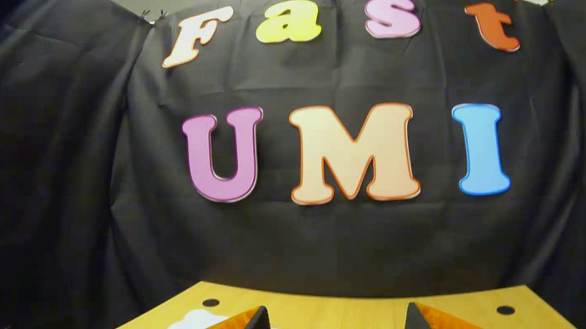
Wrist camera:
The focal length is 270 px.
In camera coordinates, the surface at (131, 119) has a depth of 91.3 centimetres.
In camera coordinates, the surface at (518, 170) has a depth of 57.4 centimetres.
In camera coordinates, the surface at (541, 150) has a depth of 54.4 centimetres.
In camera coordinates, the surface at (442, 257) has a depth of 62.0 centimetres.
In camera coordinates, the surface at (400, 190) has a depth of 65.4 centimetres.
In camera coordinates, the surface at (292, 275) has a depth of 73.6 centimetres.
